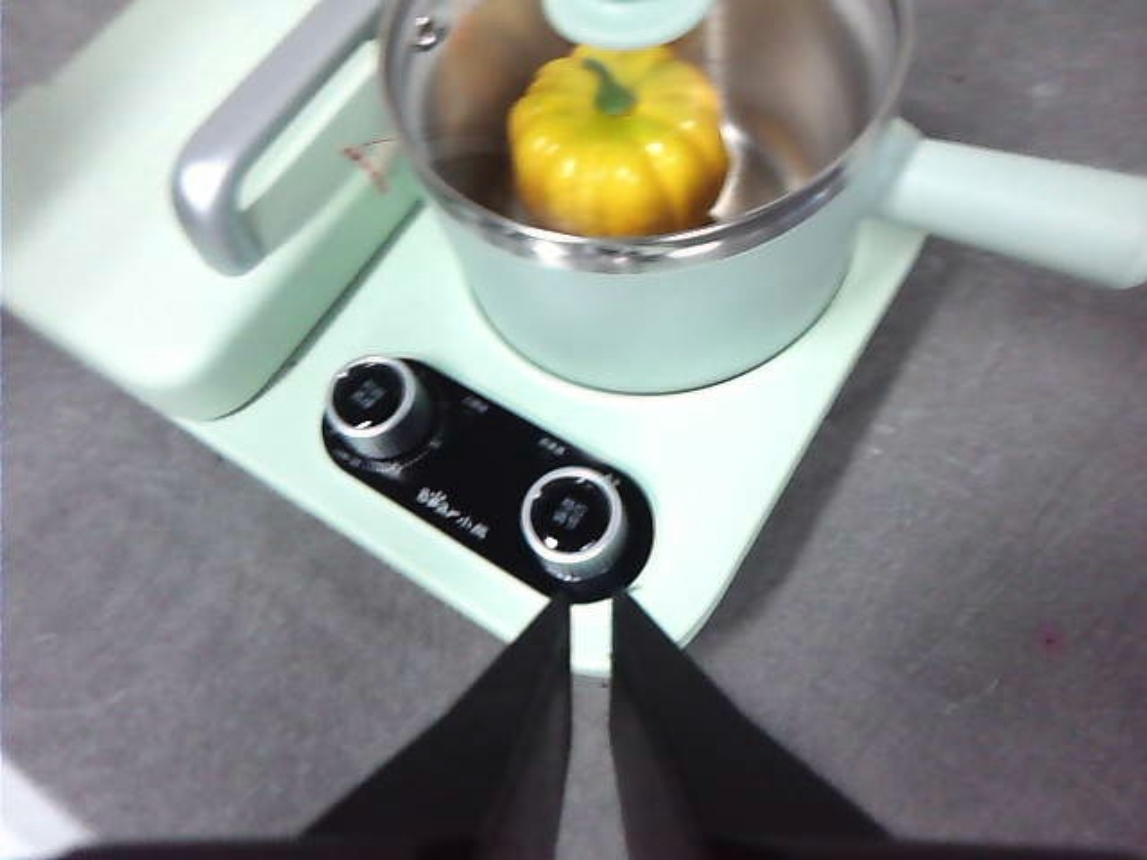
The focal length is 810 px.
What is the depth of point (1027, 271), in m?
0.357
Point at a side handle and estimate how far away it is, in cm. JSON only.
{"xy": [1072, 219], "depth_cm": 23.0}
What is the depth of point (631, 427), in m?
0.289
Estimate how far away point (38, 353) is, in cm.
40.8
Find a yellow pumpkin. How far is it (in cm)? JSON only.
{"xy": [619, 153], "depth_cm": 27.9}
